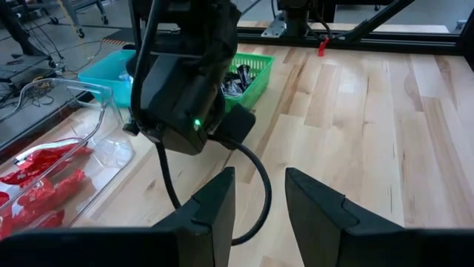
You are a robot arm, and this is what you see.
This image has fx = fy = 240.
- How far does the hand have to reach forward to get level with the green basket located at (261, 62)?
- Approximately 0.391 meters.
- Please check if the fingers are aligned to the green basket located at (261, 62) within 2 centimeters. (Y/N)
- N.
